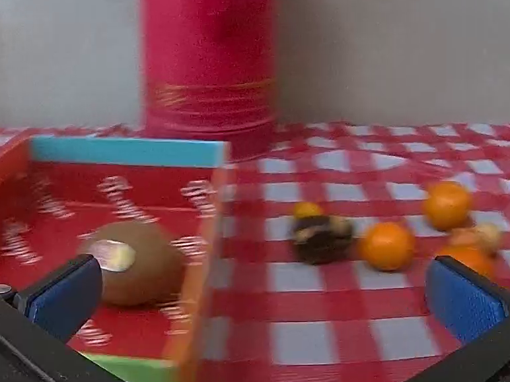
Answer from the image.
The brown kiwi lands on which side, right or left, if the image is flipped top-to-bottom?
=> left
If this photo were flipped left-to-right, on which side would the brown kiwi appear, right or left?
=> right
